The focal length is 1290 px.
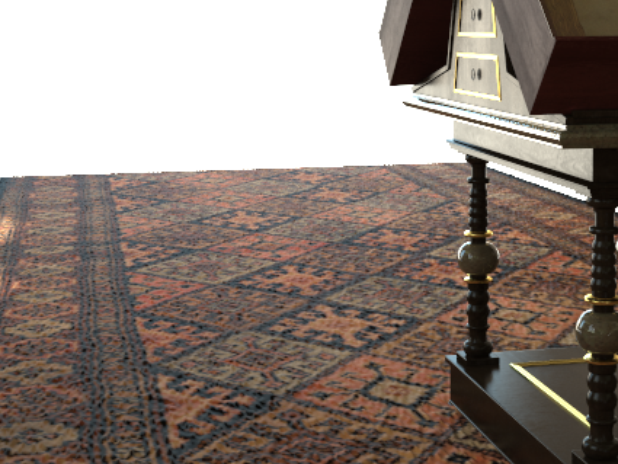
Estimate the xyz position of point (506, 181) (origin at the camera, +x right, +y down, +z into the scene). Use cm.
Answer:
(177, -45, 1143)

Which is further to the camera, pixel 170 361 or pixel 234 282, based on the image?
pixel 234 282

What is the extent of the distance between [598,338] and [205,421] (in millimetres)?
1709

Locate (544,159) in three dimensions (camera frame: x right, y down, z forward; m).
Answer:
(0.71, -0.22, 3.84)

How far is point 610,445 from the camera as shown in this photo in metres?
3.66

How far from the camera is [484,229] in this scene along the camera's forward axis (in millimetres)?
4737

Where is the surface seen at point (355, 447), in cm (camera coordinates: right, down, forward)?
(16, 73, 444)

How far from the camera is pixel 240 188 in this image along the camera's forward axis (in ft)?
36.6

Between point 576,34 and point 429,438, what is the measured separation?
1.84 meters

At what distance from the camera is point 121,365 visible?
18.1 feet

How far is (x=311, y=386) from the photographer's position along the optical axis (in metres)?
5.18

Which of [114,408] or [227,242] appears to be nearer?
[114,408]

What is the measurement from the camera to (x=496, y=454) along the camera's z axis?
4337mm

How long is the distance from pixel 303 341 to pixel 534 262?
7.40 ft

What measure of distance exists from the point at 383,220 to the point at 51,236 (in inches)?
91.4

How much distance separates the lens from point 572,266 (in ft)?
24.6

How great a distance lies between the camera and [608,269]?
3590 mm

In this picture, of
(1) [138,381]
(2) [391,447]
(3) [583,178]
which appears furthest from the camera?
(1) [138,381]

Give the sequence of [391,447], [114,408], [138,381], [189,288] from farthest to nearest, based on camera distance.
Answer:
1. [189,288]
2. [138,381]
3. [114,408]
4. [391,447]

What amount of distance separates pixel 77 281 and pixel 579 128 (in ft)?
14.6

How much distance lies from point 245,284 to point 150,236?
1.75 metres

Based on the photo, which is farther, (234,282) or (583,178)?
(234,282)

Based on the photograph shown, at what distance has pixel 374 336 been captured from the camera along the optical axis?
5953 millimetres
